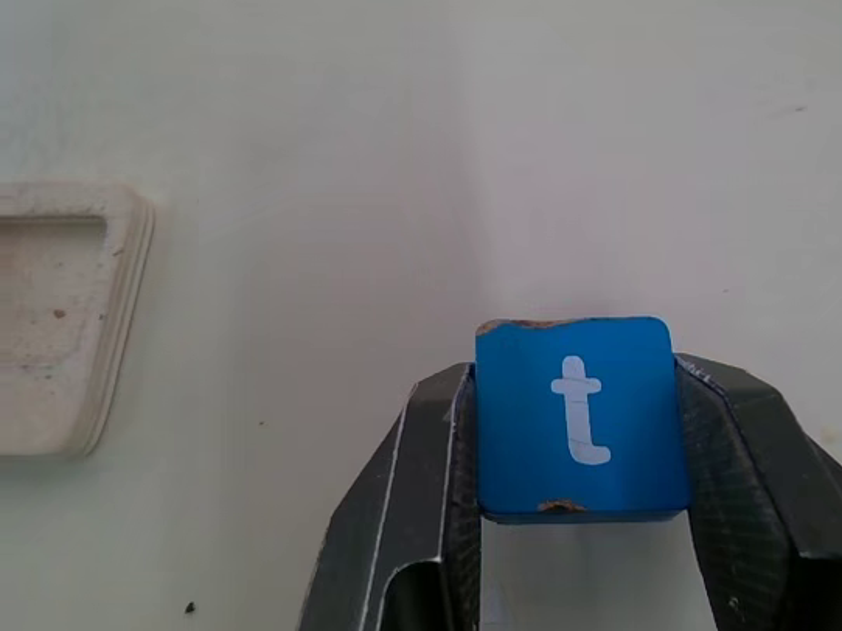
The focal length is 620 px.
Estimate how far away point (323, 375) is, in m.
0.120
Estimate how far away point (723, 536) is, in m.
0.073
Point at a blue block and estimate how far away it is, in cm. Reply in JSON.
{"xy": [578, 414], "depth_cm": 9.4}
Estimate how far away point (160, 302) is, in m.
0.128
